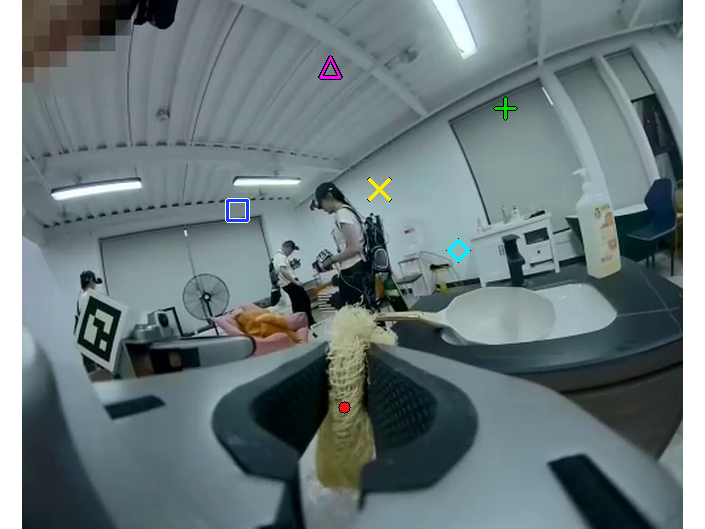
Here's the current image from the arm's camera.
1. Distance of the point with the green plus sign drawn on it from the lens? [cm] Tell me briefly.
Approximately 200 cm.
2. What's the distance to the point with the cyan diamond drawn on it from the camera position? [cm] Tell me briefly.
About 301 cm.
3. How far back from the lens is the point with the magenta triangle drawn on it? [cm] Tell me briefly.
Roughly 152 cm from the viewpoint.
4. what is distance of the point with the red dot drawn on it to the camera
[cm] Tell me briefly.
Approximately 9 cm.
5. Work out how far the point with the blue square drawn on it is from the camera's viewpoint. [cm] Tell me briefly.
Estimated at 418 cm.
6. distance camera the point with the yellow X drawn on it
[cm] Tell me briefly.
Depth: 368 cm.
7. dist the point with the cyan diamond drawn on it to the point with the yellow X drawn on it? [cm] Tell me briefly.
Around 185 cm.
